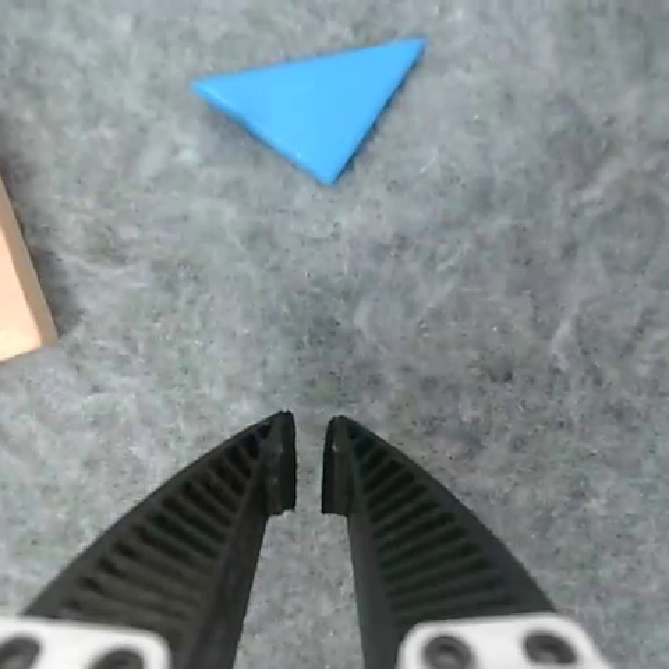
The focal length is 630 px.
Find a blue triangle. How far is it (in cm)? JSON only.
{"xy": [314, 108], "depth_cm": 12.9}
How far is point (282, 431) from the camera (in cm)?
12.1
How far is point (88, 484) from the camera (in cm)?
13.9
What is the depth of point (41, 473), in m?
0.138
